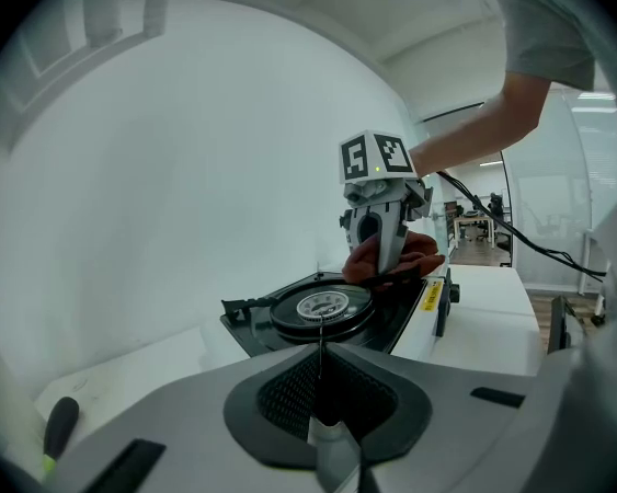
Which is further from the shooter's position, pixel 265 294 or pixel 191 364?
pixel 265 294

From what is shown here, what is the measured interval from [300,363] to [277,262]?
1.557 ft

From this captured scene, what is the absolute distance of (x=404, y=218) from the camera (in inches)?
7.75

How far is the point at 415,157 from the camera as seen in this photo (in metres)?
0.215

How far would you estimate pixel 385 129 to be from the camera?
915 millimetres

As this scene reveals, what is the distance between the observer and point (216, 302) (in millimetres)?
429

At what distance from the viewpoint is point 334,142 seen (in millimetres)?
670

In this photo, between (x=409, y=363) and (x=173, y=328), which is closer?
(x=409, y=363)

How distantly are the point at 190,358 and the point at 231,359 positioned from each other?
0.106m

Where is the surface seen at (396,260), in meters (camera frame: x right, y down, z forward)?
(0.116, 0.017, 0.201)

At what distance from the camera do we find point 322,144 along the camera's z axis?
0.636 metres

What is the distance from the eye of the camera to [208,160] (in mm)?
422

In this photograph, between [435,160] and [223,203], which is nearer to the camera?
[435,160]

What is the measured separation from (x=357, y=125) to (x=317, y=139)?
33.6cm

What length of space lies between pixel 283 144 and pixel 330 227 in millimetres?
354

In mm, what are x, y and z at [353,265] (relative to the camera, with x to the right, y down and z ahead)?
(59, 25, 211)

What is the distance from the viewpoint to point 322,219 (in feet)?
2.069

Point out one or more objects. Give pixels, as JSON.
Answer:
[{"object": "glass wall", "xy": [536, 215]}]
